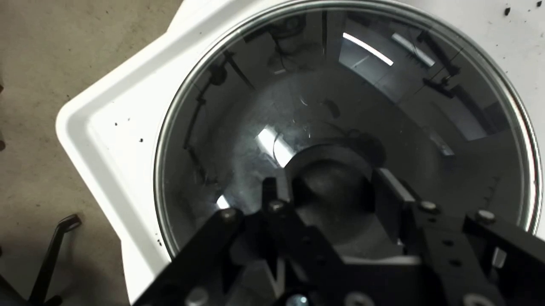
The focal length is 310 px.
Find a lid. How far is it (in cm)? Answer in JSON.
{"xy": [292, 92], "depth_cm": 25.4}
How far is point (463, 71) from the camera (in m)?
0.22
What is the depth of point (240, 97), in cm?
25.3
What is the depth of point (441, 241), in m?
0.10
